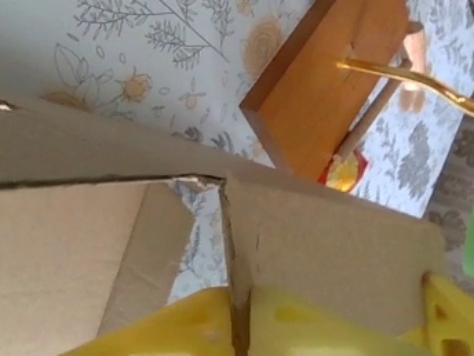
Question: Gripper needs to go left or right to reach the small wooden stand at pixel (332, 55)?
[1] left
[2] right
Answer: [2] right

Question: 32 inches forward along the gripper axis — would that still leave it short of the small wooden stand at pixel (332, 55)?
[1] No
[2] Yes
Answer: [1] No

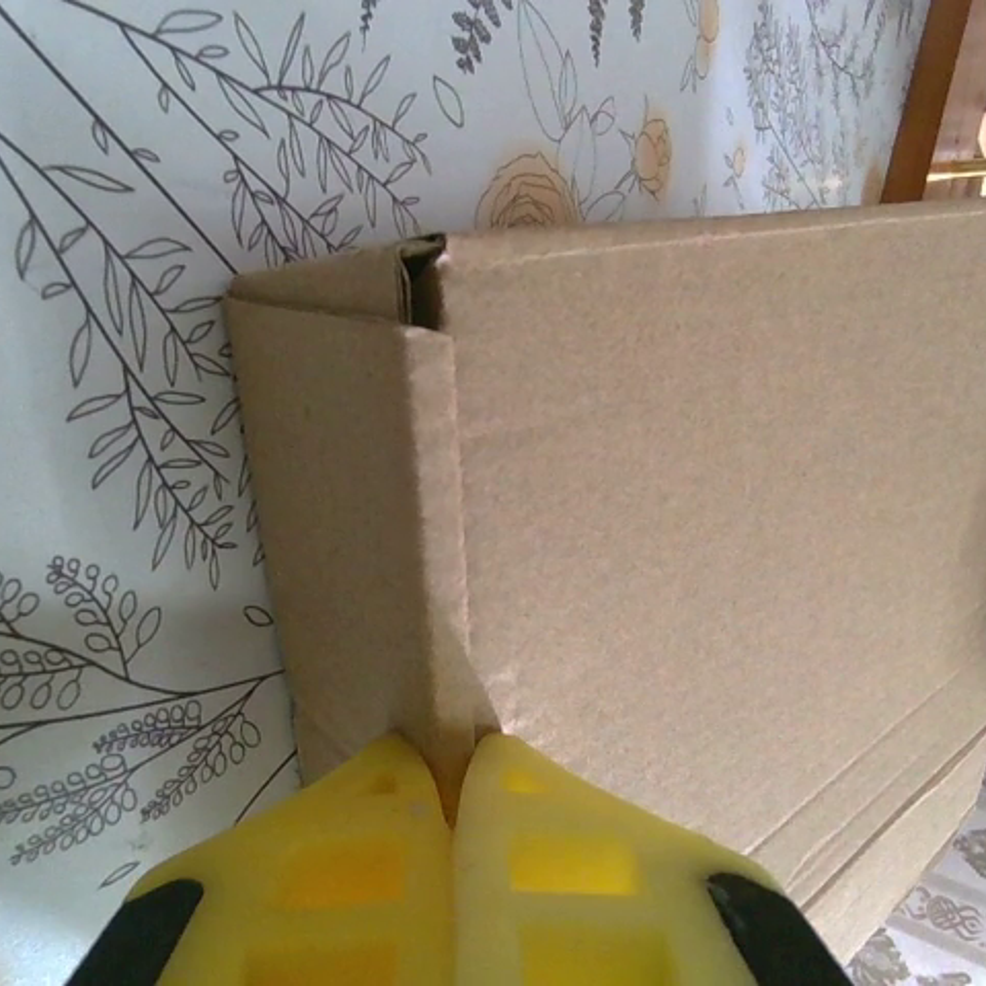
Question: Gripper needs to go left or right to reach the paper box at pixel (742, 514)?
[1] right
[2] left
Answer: [1] right

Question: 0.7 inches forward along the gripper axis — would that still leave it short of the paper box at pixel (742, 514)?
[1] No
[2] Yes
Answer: [2] Yes

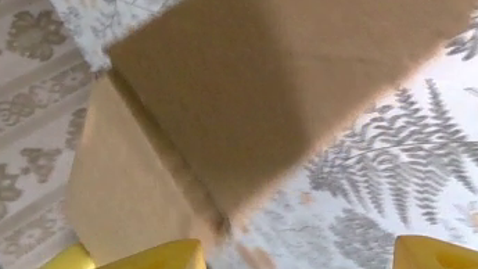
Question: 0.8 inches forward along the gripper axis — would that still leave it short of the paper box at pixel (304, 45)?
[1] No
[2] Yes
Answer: [2] Yes

